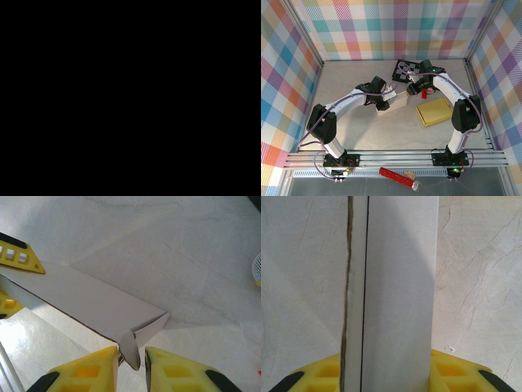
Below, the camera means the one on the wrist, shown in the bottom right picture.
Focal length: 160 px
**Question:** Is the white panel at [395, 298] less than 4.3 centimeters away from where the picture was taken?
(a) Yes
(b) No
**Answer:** (b)

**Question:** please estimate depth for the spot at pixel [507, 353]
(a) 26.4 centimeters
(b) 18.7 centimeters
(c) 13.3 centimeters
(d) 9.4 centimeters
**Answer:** (b)

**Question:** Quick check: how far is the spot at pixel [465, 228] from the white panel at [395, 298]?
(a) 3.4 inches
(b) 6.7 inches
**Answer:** (b)

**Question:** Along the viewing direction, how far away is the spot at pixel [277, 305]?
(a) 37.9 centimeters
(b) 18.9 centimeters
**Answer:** (b)

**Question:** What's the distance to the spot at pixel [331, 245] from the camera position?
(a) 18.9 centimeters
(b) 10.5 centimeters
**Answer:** (a)

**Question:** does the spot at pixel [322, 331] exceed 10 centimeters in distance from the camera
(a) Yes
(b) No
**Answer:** (a)

